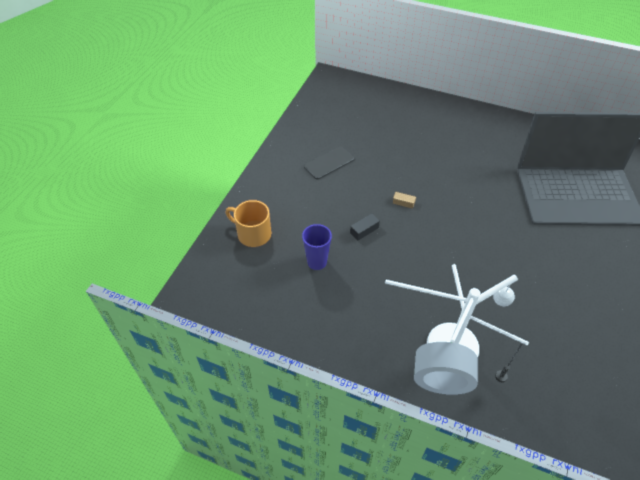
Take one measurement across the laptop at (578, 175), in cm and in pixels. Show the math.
True size: about 29.4 cm
Opposite edges: (578, 112), (578, 224)
Size in the image = 224 - 112 = 112 px
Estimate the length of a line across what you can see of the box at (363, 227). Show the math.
True size: about 7.7 cm
Opposite edges: (352, 234), (377, 219)
Size in the image = sqrt((377 - 352)^2 + (234 - 219)^2) = 29 px
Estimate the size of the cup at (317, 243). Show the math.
True size: about 11.2 cm
Opposite edges: (317, 224), (317, 269)
Size in the image = 269 - 224 = 45 px
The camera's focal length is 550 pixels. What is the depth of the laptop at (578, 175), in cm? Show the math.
Distance = focal length * true size / size in the image = 550 * 29.4 / 112 = 144.4 cm
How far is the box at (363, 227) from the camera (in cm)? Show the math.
Distance = focal length * true size / size in the image = 550 * 7.7 / 29 = 146.0 cm
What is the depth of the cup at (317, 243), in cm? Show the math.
Distance = focal length * true size / size in the image = 550 * 11.2 / 45 = 136.9 cm
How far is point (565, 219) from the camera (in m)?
1.456
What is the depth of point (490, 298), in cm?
131.9
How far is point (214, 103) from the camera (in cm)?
297.8
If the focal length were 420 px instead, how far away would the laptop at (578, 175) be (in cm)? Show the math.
Distance = focal length * true size / size in the image = 420 * 29.4 / 112 = 110.2 cm
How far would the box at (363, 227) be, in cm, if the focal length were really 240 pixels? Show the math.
Distance = focal length * true size / size in the image = 240 * 7.7 / 29 = 63.7 cm
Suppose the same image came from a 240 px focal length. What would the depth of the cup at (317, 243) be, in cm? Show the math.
Distance = focal length * true size / size in the image = 240 * 11.2 / 45 = 59.7 cm
